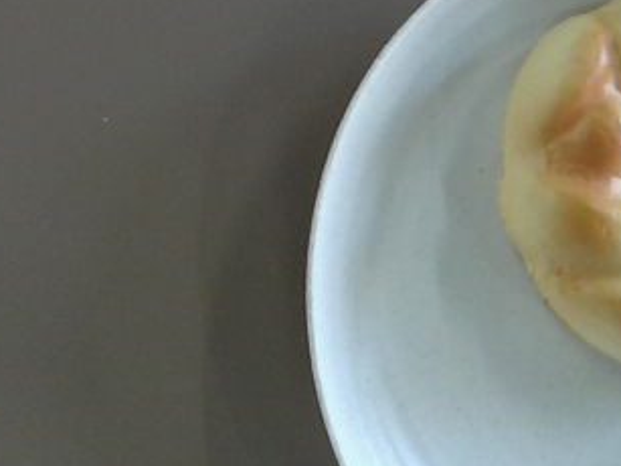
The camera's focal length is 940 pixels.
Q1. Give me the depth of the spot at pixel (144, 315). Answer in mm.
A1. About 240 millimetres.

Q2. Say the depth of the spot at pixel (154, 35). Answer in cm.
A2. About 24.4 centimetres.

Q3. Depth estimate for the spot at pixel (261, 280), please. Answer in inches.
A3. About 9.7 inches.

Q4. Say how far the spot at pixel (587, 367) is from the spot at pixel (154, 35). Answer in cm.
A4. About 14.6 centimetres.

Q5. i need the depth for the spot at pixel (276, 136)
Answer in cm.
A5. About 25.0 centimetres.

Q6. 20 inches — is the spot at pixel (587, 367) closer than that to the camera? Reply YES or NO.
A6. YES.

